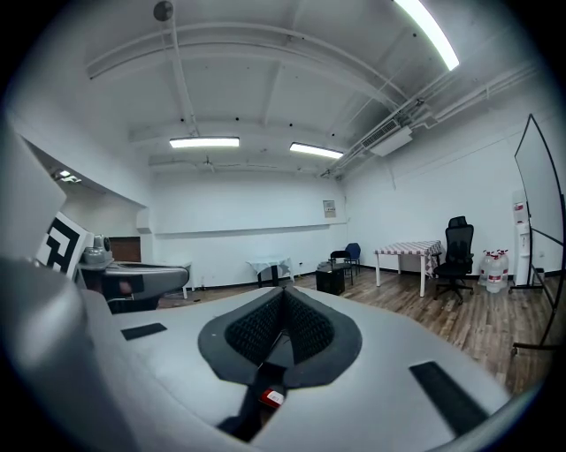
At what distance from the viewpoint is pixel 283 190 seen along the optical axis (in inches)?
161.96

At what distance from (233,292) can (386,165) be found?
5.269 m

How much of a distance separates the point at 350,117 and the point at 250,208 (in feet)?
11.434

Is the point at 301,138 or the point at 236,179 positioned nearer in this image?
the point at 301,138

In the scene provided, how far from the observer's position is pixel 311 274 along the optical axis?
398.9 centimetres

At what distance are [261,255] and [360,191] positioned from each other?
3.680 m

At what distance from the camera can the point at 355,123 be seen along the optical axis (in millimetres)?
2594

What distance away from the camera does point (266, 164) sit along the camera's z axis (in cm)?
363.8

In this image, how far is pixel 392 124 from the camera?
188.9 cm

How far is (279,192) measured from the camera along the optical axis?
13.333 feet

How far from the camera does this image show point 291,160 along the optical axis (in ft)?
12.606

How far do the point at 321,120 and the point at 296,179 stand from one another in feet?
6.497

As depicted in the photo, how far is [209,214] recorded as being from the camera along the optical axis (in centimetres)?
345.9

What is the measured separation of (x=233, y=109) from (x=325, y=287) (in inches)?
159.80

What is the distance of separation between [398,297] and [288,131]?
4.091m

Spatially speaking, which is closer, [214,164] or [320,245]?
[214,164]

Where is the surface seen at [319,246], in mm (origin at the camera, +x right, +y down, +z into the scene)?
(1149, 815, 4234)

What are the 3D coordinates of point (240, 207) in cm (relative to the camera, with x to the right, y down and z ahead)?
(-123.3, -39.4, 371.9)

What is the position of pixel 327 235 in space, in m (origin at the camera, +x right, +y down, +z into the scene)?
(1.452, 0.456, 4.361)

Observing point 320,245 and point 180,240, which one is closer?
point 180,240

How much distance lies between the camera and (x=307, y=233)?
13.760 feet
